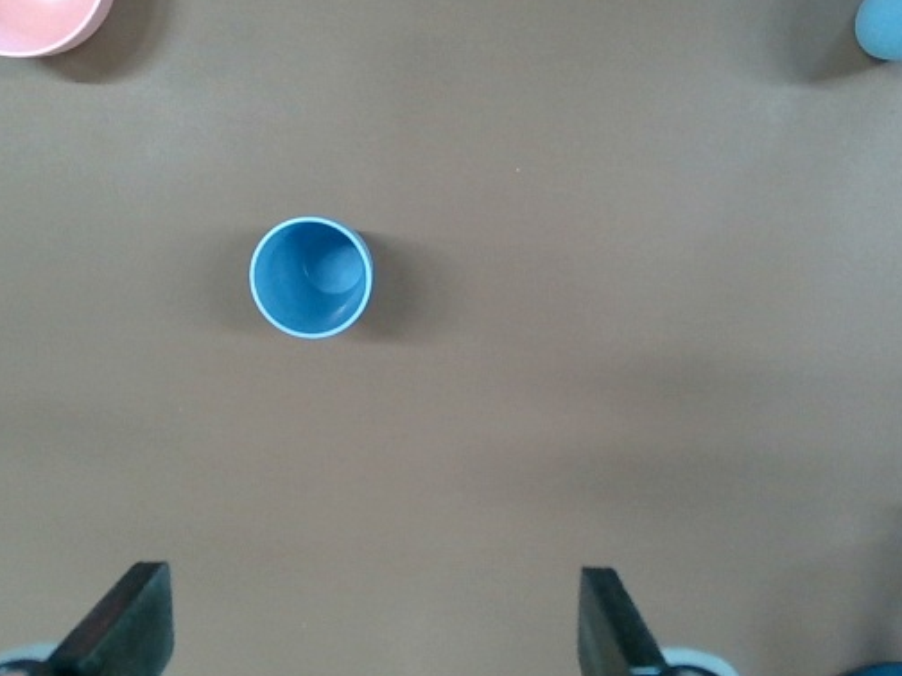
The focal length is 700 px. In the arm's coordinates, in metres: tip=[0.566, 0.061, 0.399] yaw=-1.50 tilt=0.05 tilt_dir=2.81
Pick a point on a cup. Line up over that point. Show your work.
Cup: pixel (312, 269)
Where the gripper would land: (418, 325)
Offset right in the picture ≈ -0.083 m
Offset up in the picture ≈ 0.047 m
Picture right, in the arm's axes = (cos(yaw), sin(yaw)) = (cos(-1.50), sin(-1.50)) = (0.071, -0.997)
Picture up, in the arm's axes = (-sin(yaw), cos(yaw)) = (0.997, 0.071)
Move = offset right · picture right + offset up · picture up = -0.083 · (0.071, -0.997) + 0.047 · (0.997, 0.071) = (0.041, 0.086) m
Goal = tip + move = (0.566, 0.061) + (0.041, 0.086) = (0.607, 0.147) m
Distance to move = √(0.041² + 0.086²) = 0.095 m
Already lined up (within 0.02 m)? 0.095 ≥ 0.02, so no
